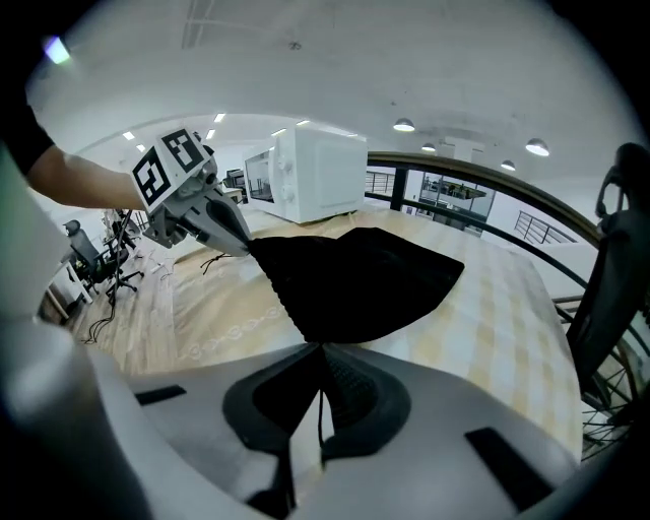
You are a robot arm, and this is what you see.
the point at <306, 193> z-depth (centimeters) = 37
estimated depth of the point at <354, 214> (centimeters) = 52
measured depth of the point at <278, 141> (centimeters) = 32
